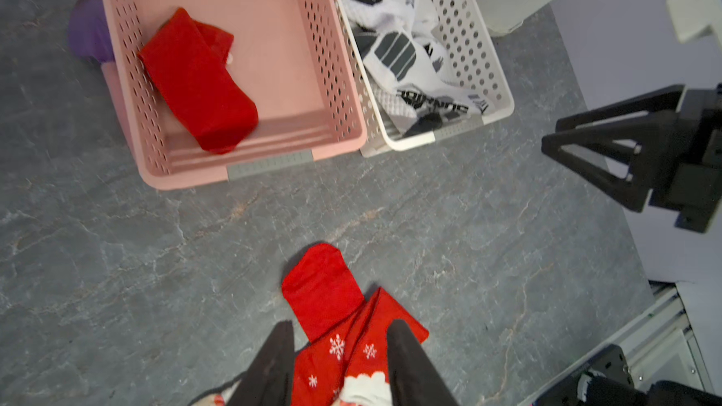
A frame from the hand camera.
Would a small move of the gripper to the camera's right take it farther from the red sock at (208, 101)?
yes
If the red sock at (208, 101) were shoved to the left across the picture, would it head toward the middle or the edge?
the edge
